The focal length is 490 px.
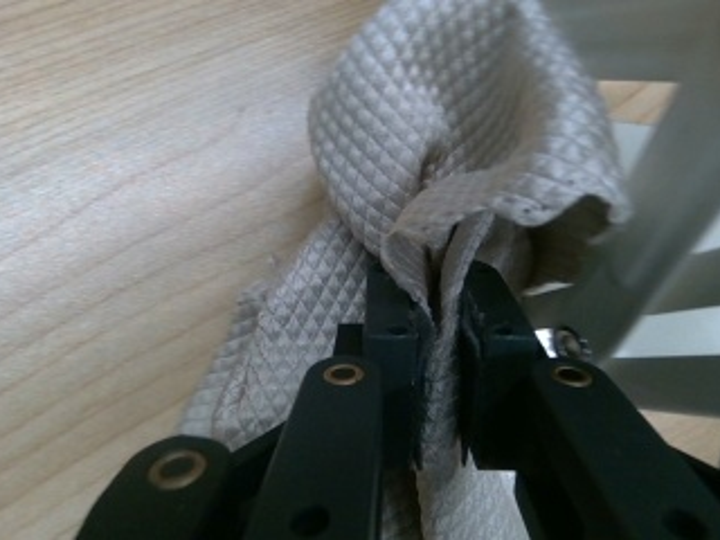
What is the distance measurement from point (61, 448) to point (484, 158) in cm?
11.0

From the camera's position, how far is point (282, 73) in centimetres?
13.9

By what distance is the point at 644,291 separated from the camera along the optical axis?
76 millimetres

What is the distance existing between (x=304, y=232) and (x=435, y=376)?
61 mm

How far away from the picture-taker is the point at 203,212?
12.6 cm

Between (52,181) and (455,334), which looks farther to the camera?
(52,181)

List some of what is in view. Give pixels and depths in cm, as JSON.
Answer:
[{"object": "folded grey textured cloth", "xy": [466, 124], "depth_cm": 9.3}]

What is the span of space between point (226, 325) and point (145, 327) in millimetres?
21

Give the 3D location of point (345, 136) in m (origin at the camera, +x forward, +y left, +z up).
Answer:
(0.096, 0.003, 0.026)

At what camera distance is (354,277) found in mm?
106

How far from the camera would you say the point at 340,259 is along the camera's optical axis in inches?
4.18

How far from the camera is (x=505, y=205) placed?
7.7 centimetres

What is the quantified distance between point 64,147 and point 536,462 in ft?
0.407

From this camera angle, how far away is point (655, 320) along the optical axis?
0.155 meters

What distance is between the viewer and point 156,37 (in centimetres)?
13.1

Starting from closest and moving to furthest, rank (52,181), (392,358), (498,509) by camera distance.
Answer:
(392,358)
(498,509)
(52,181)

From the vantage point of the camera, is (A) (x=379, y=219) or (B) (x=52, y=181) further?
(B) (x=52, y=181)

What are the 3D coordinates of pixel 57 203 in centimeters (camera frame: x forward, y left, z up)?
(11.8, 7.2, 1.6)
